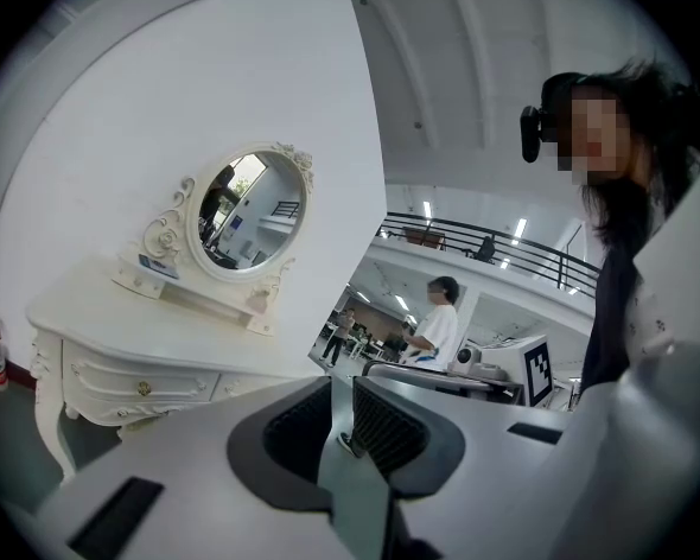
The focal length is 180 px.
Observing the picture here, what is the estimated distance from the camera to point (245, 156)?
0.580m

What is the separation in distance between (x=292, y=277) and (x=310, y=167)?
22.92 inches

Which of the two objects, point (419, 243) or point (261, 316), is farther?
point (419, 243)

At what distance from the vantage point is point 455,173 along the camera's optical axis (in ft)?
13.510

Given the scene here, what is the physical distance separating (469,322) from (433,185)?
416.9 centimetres

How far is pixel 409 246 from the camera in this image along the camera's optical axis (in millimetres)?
3475

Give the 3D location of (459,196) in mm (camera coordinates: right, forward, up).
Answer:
(3148, 4461, 2431)

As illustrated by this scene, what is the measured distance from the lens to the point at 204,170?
1.586ft

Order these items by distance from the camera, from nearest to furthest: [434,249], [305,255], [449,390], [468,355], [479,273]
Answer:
[449,390] < [468,355] < [305,255] < [479,273] < [434,249]

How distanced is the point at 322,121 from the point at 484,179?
5073 millimetres

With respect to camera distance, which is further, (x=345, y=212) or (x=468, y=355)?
(x=345, y=212)

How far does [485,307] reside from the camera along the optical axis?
111.89 inches

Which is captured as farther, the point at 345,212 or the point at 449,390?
the point at 345,212

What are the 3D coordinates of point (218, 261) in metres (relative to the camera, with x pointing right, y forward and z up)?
(-0.566, 0.672, 0.084)

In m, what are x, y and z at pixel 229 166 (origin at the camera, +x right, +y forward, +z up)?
(-0.466, 0.556, 0.448)

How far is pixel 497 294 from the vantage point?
2364 mm

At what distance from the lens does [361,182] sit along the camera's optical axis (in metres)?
1.183

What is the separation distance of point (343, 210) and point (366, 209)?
0.914ft

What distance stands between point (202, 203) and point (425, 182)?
18.637 feet

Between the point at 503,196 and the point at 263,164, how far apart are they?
5659 mm

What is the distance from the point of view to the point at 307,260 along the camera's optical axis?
3.358ft

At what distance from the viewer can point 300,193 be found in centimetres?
86.9

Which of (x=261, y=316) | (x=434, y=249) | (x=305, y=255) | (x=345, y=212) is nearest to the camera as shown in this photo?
(x=261, y=316)
